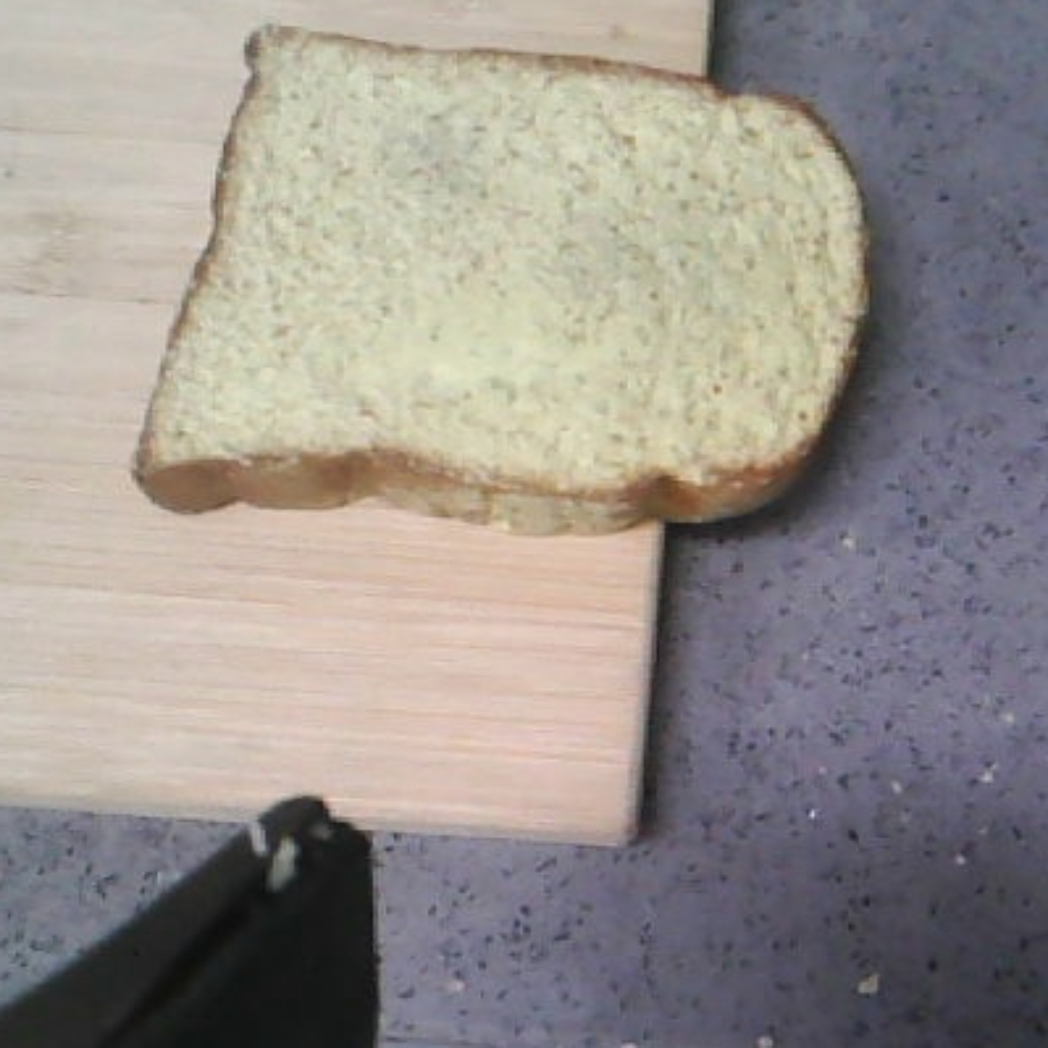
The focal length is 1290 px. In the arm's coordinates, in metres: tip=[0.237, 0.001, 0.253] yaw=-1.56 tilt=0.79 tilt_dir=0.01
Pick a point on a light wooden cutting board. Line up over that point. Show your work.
Light wooden cutting board: at (95, 650)
Where the gripper would land: (745, 1009)
Offset right in the picture ~ -0.126 m
Offset up in the picture ~ 0.067 m
Picture right, in the arm's axes = (cos(yaw), sin(yaw)) = (cos(-1.56), sin(-1.56)) = (0.011, -1.000)
Picture up, in the arm's axes = (-sin(yaw), cos(yaw)) = (1.000, 0.011)
Move = offset right * picture right + offset up * picture up = -0.126 * (0.011, -1.000) + 0.067 * (1.000, 0.011) = (0.066, 0.127) m
Goal = tip + move = (0.237, 0.001) + (0.066, 0.127) = (0.303, 0.128) m
Length of the move = sqrt(0.066**2 + 0.127**2) = 0.143 m
Lined up to begin with (within 0.02 m)? 0.143 >= 0.02, so no
